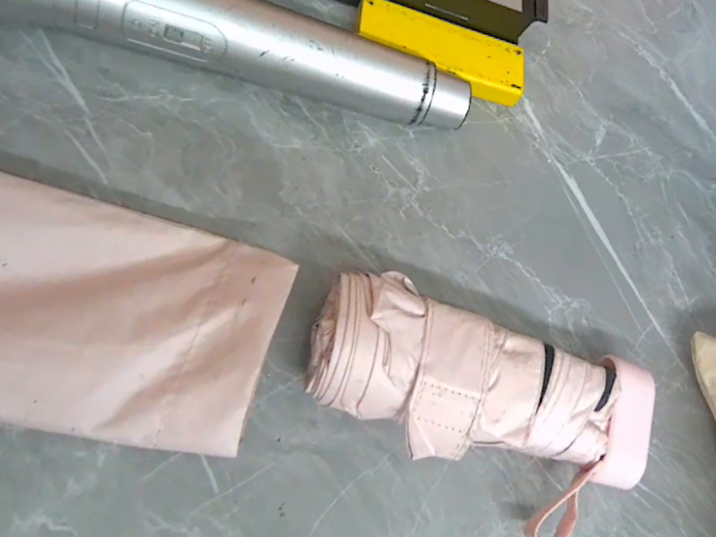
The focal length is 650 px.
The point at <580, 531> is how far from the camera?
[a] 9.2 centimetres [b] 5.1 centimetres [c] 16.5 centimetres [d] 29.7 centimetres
d
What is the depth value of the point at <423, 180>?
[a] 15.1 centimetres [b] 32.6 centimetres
b
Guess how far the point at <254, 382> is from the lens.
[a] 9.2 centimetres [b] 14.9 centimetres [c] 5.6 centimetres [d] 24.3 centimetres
d
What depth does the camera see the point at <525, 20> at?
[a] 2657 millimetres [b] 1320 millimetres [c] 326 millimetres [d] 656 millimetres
c
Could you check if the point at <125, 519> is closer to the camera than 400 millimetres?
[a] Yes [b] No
a
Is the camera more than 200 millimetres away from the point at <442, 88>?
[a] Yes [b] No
a
